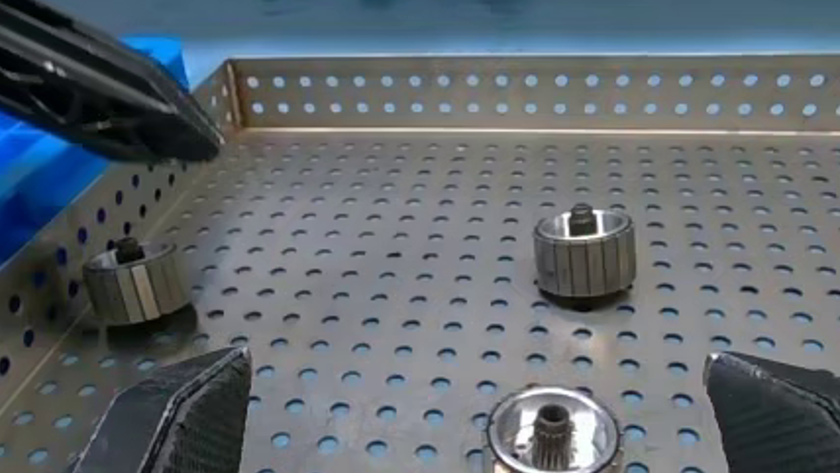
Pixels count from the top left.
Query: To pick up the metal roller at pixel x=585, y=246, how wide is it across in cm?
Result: 3cm
